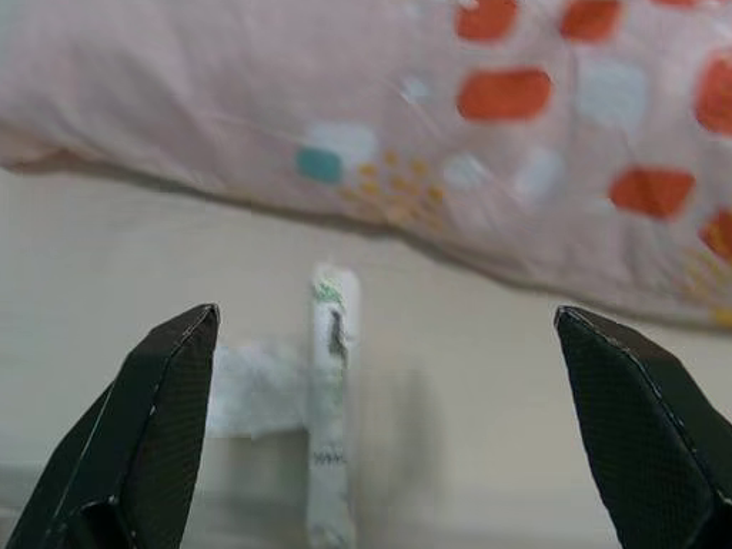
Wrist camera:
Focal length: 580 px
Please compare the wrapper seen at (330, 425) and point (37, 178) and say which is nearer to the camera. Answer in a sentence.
Depth-wise, of the wrapper seen at (330, 425) and point (37, 178), the nearer is the wrapper seen at (330, 425).

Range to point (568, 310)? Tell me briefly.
The range from the camera to point (568, 310) is 11.5 cm.

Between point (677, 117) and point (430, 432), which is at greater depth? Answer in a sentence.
Comparing how far point (677, 117) and point (430, 432) are from the camera, the farther is point (430, 432).

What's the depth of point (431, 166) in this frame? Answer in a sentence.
From the look of it, point (431, 166) is 27.6 cm from the camera.

